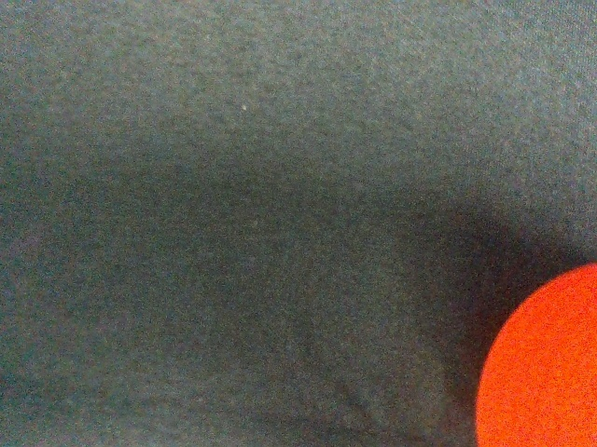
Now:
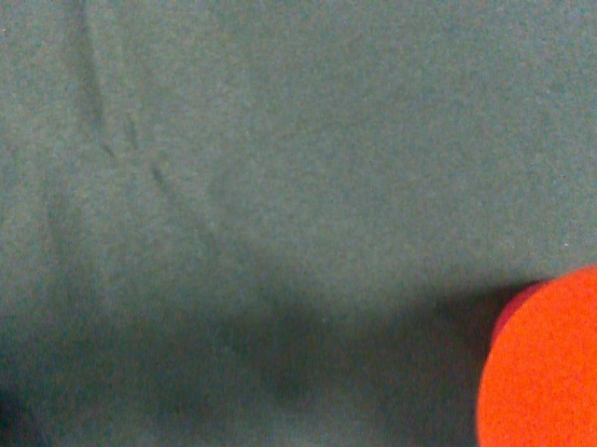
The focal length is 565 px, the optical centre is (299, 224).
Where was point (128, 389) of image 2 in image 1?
out of view
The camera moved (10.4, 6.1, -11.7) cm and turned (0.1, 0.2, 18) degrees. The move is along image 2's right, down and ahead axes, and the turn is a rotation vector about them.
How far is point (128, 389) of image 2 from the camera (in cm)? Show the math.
Same point in image 1: out of view, so can't triangulate
Depth ~ 23.5 cm
